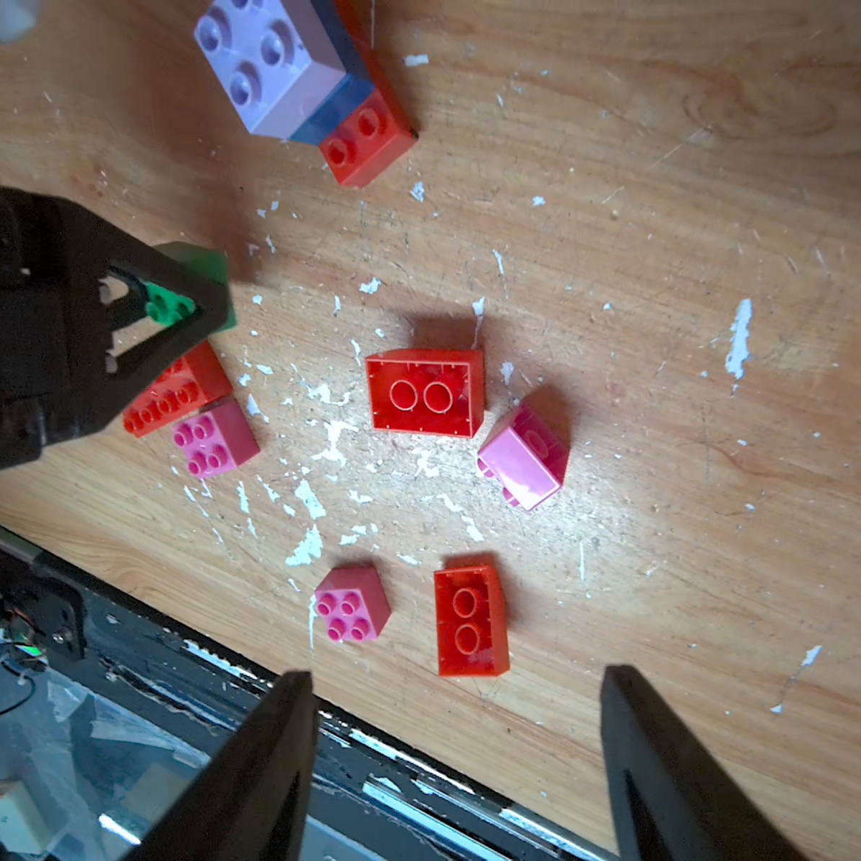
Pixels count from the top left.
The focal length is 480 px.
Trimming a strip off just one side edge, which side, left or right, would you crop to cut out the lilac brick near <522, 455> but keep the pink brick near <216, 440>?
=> Right.
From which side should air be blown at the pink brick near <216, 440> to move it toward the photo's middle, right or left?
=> Left.
